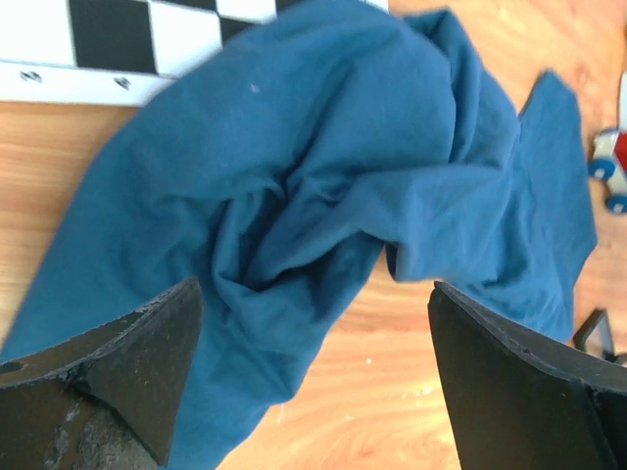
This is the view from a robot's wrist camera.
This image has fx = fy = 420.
camera range to the point at 622,72: 21.2 in.
the point at 448,232 vs the point at 581,50 nearer: The point at 448,232.
the point at 576,310-the point at 492,38 closer to camera: The point at 492,38.
the point at 448,232 to the point at 576,310 straight line: 11.6 in.
sensor-to-point at 546,275 distance: 14.3 in.
camera depth of the point at 149,275: 7.7 in.
dist the point at 546,275 to the point at 581,50: 11.4 in.
